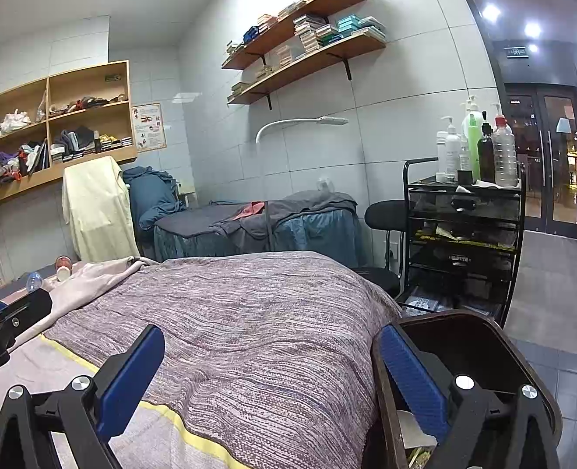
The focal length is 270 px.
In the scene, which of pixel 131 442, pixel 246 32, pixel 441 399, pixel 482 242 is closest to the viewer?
pixel 441 399

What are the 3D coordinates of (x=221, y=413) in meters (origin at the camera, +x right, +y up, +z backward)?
(-0.055, -0.151, -0.186)

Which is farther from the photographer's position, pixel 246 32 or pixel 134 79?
pixel 134 79

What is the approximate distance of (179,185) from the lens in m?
2.87

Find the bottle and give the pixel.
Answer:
(34,281)

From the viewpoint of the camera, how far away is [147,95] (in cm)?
261.1

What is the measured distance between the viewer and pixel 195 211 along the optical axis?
224.9cm

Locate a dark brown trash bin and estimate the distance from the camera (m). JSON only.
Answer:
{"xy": [487, 341], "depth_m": 0.310}

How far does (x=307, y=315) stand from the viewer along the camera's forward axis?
341 mm

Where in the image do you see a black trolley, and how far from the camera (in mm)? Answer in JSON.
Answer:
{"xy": [465, 241], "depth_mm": 598}

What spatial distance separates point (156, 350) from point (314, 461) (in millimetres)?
156

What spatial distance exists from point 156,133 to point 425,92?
2.85 metres

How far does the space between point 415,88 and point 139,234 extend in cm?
225.7

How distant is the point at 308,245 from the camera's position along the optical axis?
1.08m

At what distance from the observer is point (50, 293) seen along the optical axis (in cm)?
52.1

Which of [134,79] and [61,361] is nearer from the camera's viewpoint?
[61,361]

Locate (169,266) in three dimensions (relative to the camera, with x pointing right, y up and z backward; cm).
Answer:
(-36.1, -9.6, -76.0)

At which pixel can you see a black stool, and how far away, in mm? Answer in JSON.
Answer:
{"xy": [386, 216], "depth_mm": 1095}

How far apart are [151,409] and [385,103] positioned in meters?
1.37

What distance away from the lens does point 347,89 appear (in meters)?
1.26

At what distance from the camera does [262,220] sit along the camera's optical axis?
1.04 m
